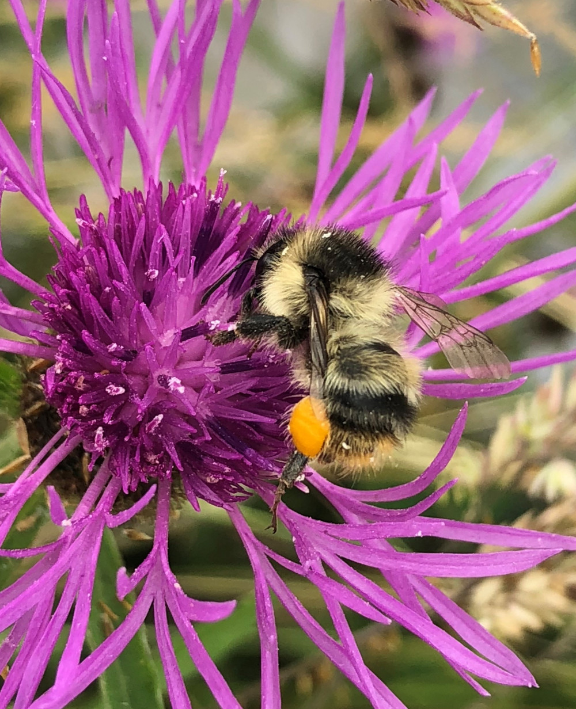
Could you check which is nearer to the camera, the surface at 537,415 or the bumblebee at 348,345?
The bumblebee at 348,345
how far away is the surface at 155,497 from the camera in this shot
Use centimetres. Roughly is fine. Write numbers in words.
Seven centimetres
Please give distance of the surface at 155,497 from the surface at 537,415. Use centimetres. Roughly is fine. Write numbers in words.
Three centimetres
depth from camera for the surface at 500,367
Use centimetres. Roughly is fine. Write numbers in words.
Six centimetres
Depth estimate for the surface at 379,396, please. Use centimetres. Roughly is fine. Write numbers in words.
Six centimetres
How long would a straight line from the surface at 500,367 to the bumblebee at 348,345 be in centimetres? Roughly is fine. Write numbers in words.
One centimetre
